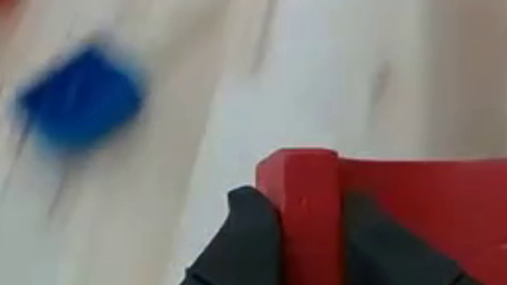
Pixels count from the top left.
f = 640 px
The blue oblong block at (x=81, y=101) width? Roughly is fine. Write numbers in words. two inches
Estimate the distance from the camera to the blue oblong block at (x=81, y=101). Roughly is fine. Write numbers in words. ten inches
